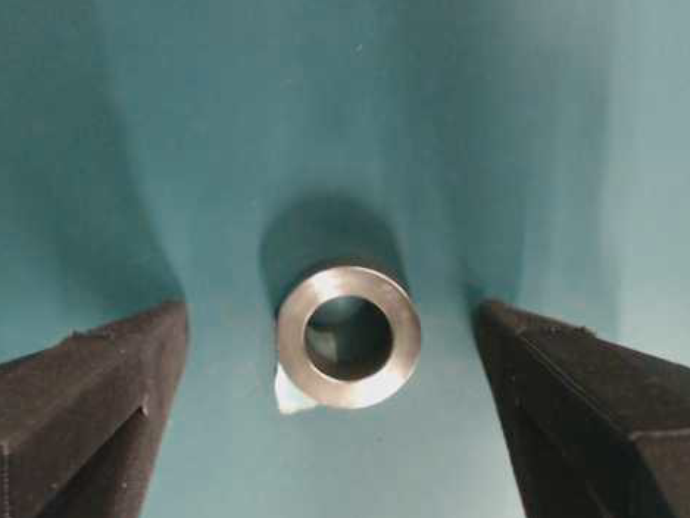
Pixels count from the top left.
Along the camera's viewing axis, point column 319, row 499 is 16.7cm out.
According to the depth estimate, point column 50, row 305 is 15.9cm from the camera.
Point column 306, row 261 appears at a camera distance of 15.8cm.
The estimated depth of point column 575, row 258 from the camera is 15.8cm.
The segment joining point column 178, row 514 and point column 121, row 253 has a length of 4.9cm.
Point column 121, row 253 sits 15.8cm from the camera.
